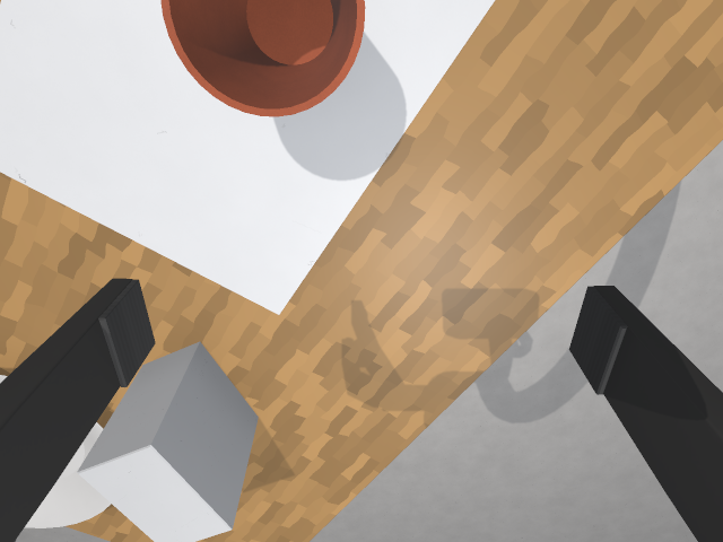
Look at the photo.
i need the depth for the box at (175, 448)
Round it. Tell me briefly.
The box at (175, 448) has a depth from the camera of 28 cm.
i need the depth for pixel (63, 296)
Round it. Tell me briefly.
Pixel (63, 296) has a depth from the camera of 32 cm.
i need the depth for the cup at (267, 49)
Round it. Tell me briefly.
The cup at (267, 49) has a depth from the camera of 25 cm.
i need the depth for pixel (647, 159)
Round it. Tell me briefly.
Pixel (647, 159) has a depth from the camera of 29 cm.
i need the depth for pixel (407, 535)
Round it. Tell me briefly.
Pixel (407, 535) has a depth from the camera of 147 cm.
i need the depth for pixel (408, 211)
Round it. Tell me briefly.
Pixel (408, 211) has a depth from the camera of 30 cm.
